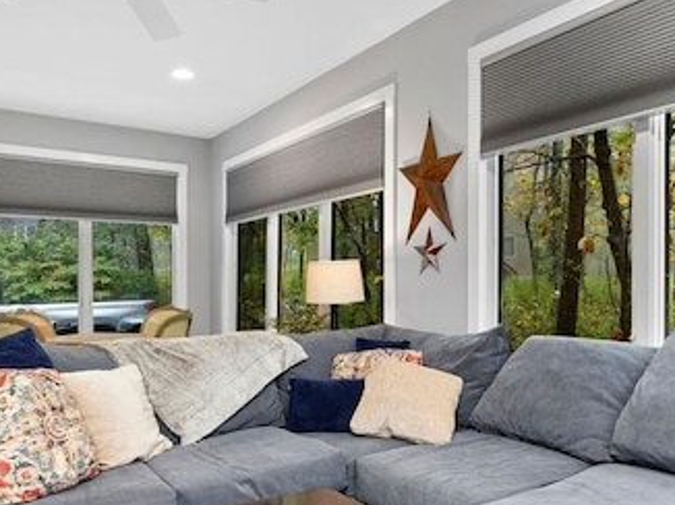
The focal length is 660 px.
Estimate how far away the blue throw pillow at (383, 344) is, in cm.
326.0
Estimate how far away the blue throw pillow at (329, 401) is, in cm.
285.1
